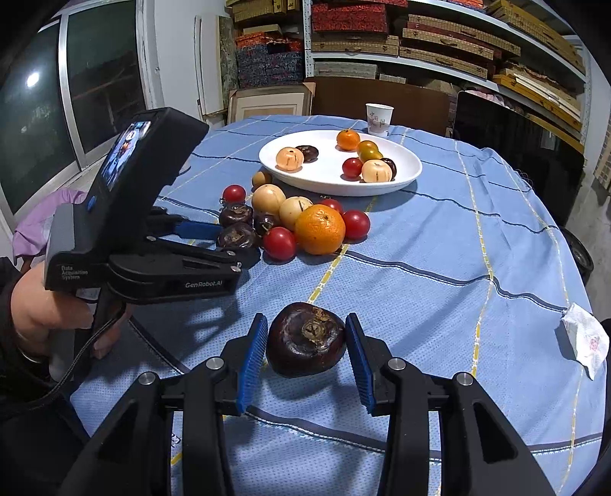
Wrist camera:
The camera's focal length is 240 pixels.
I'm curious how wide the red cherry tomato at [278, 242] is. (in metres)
About 0.03 metres.
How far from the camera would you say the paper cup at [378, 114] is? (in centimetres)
Depth: 49 centimetres.
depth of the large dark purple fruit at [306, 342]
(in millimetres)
114 millimetres, roughly.
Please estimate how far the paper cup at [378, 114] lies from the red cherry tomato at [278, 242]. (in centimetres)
Approximately 49 centimetres.
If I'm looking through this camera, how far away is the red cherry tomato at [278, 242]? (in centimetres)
21 centimetres.
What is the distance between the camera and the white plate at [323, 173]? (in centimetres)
Maybe 34 centimetres.
